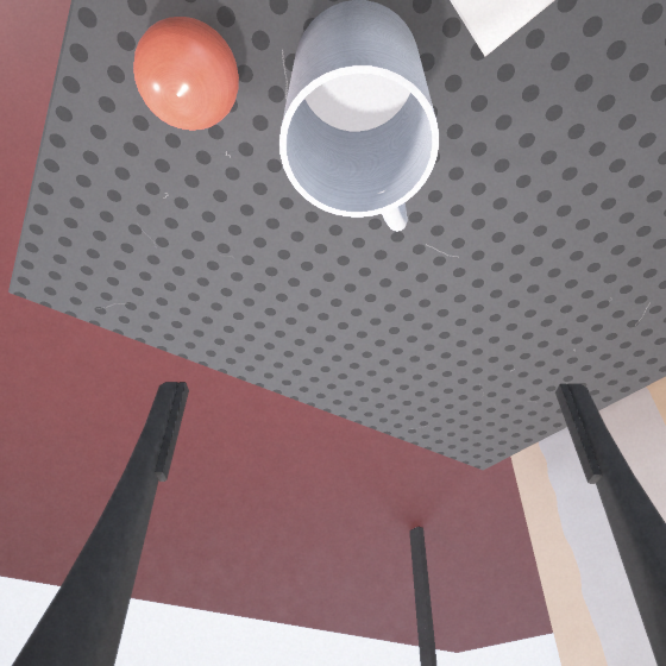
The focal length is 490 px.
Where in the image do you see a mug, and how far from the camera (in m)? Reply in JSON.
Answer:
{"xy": [358, 117], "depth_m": 0.317}

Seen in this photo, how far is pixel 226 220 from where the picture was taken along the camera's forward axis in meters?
0.38

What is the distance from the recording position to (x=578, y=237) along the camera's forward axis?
1.273 feet

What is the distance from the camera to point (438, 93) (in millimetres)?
309

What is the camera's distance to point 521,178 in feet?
1.15

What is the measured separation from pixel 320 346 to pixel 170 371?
4.502 feet

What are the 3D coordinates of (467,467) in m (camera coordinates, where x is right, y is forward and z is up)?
(0.608, 2.225, -0.608)

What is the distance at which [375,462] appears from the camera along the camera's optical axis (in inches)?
86.70

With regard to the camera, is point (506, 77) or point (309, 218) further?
point (309, 218)

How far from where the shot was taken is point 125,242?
401mm

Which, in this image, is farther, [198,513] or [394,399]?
[198,513]

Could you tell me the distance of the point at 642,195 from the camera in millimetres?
360

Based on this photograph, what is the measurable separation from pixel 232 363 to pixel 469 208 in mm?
282

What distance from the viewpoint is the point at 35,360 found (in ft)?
5.61

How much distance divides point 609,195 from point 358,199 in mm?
209

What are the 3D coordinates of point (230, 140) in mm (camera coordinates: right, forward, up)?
(-70, 335, 130)

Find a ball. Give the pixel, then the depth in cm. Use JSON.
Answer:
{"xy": [186, 73], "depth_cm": 25.3}

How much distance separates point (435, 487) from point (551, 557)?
1.81 m

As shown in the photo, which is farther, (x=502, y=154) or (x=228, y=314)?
(x=228, y=314)
